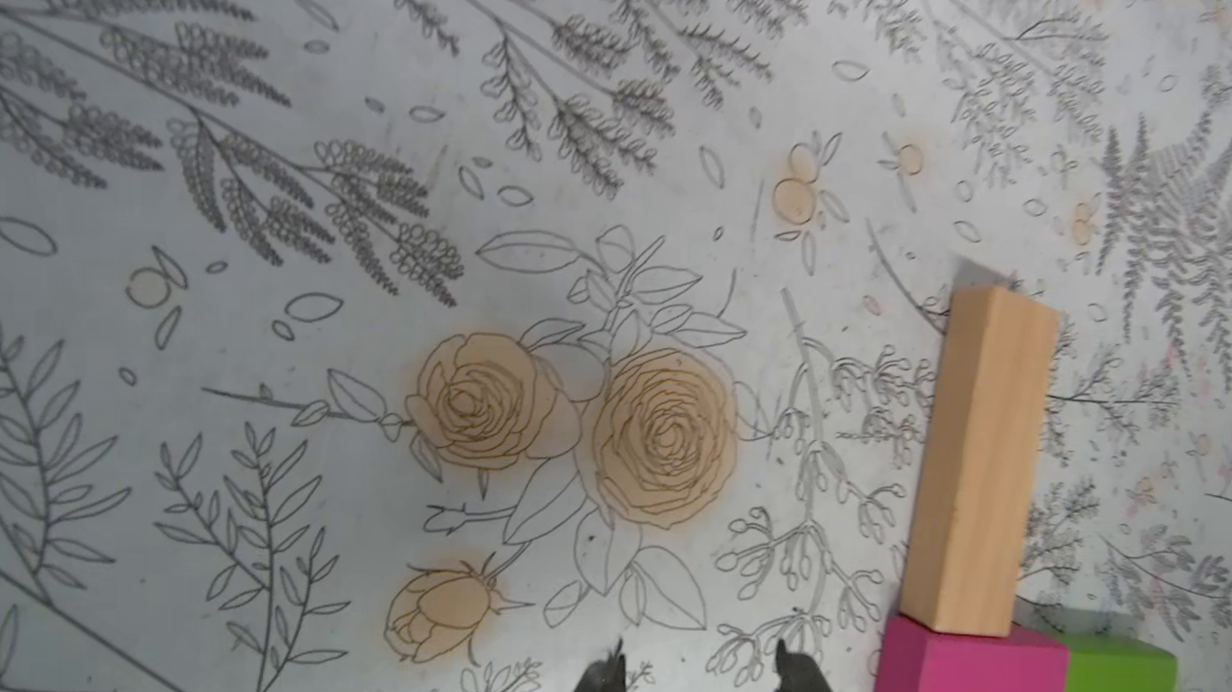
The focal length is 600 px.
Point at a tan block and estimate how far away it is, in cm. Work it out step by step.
Location: (1003, 331)
Opposite edges: (924, 452), (1034, 470)
Apparent size = sqrt((1034 - 924)**2 + (470 - 452)**2) = 111 px
Real size ~ 3.1 cm
Depth = focal length * real size / apparent size = 600 * 3.1 / 111 = 16.8 cm
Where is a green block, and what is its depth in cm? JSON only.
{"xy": [1120, 678], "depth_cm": 18.9}
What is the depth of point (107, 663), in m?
0.096
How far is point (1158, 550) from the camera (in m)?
0.221
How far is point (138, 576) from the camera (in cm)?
9.7
